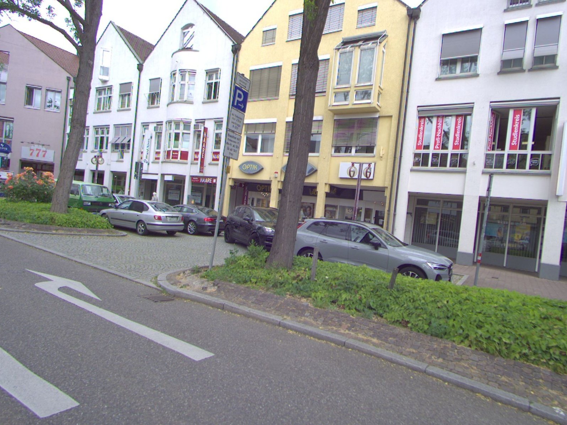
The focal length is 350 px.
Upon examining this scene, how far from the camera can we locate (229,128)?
22.6 feet

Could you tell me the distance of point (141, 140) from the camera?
29170mm

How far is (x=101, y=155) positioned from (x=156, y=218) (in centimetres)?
2330

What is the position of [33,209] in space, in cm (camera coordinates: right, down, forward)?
(-887, -11, 1296)

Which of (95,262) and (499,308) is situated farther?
(95,262)

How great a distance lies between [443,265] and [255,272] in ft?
15.5

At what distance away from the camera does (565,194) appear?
13.3 metres

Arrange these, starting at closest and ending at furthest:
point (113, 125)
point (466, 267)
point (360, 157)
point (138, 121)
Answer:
point (466, 267) → point (360, 157) → point (138, 121) → point (113, 125)

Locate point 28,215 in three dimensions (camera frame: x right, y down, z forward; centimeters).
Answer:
(-856, 10, 1230)

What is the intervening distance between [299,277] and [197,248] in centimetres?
731

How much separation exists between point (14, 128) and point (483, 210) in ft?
143

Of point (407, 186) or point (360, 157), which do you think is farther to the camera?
point (360, 157)

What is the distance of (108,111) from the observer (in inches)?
1260

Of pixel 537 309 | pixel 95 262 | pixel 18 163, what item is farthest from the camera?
pixel 18 163

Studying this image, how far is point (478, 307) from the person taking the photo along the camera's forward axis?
15.2 feet

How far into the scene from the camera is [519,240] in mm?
16384

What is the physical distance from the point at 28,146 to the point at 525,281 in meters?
44.3

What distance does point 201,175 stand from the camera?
983 inches

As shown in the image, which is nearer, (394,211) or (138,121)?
(394,211)

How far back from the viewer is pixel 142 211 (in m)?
15.1

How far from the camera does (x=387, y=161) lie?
57.6ft

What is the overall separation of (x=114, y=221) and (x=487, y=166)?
17.2 metres

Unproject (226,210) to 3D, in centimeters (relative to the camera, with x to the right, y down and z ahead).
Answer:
(-374, -10, 2346)
